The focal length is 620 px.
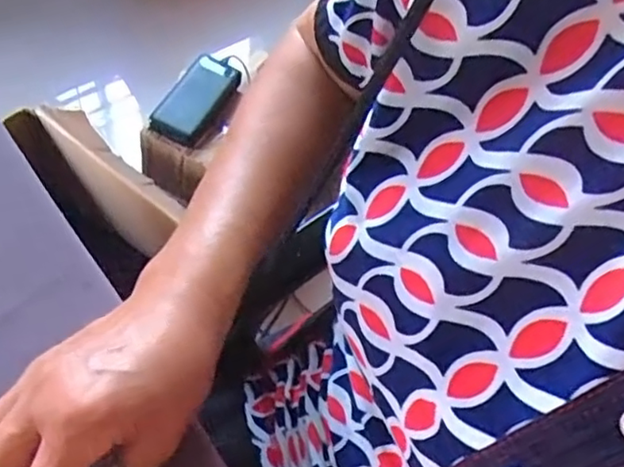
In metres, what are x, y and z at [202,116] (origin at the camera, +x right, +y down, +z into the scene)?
(-0.161, -0.170, 0.908)

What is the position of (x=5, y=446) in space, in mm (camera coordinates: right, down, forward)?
(-131, 91, 253)

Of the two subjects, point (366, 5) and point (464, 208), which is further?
point (366, 5)

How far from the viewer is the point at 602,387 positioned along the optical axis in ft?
0.642

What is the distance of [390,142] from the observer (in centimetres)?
25.7

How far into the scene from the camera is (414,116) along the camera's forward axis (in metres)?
0.250

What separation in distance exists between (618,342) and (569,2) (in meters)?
0.107

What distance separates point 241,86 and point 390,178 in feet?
2.510

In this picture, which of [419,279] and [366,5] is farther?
[366,5]

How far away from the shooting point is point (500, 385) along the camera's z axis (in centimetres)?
22.0

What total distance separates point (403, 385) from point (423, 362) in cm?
1.6

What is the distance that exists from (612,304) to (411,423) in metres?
0.087

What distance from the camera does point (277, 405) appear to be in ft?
1.388

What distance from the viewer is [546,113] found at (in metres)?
0.212

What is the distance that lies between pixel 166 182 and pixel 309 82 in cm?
68.7

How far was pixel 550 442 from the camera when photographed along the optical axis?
204 mm

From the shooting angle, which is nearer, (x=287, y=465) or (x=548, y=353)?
(x=548, y=353)

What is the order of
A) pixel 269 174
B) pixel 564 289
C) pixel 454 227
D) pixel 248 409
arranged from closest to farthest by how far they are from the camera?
pixel 564 289
pixel 454 227
pixel 269 174
pixel 248 409

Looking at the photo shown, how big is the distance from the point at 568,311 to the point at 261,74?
25.2cm

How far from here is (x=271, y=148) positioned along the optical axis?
14.55 inches

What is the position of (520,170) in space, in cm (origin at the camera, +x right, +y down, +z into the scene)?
(6.9, -2.1, 21.6)

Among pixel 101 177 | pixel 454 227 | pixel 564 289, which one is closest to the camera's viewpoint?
pixel 564 289

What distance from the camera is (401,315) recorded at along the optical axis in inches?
9.53
